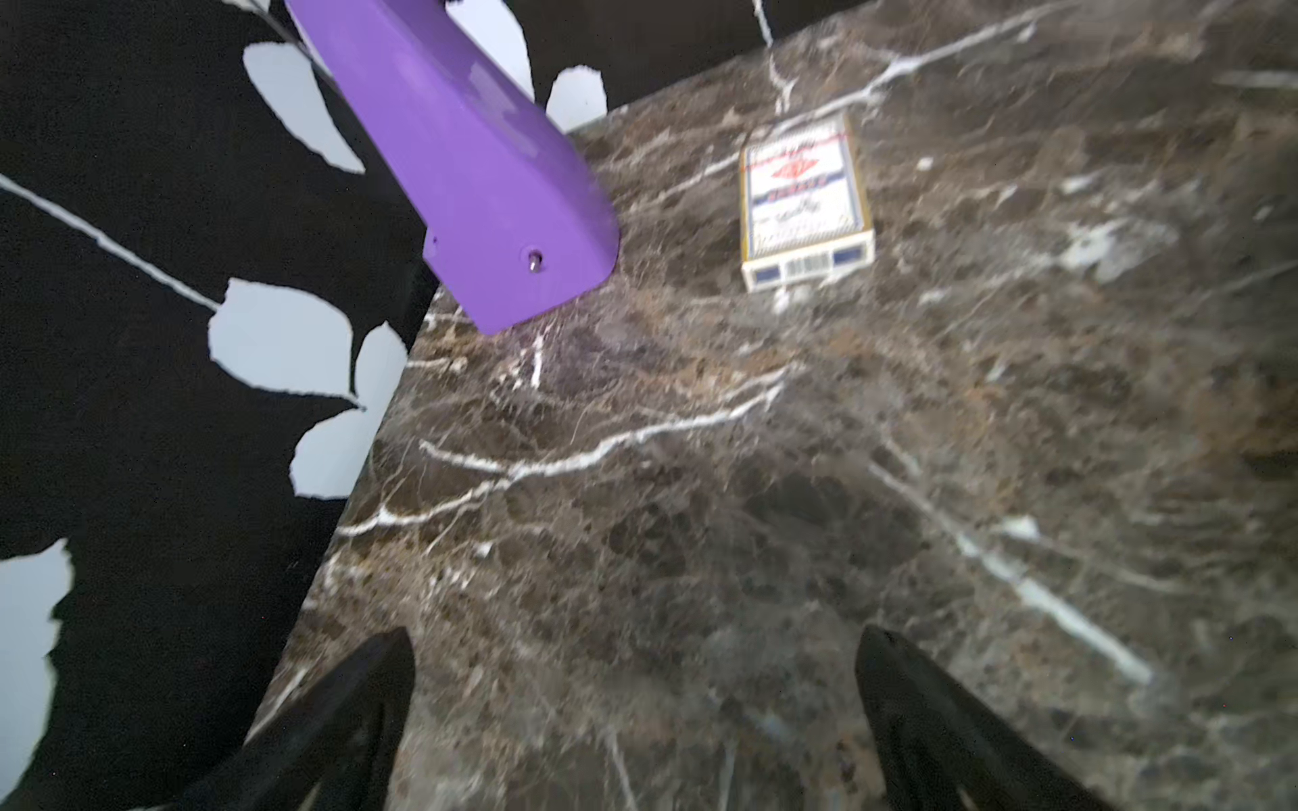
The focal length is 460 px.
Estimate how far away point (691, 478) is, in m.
0.202
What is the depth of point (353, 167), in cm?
38.2
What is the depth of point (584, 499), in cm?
22.0
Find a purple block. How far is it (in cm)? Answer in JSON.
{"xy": [478, 177], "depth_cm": 22.5}
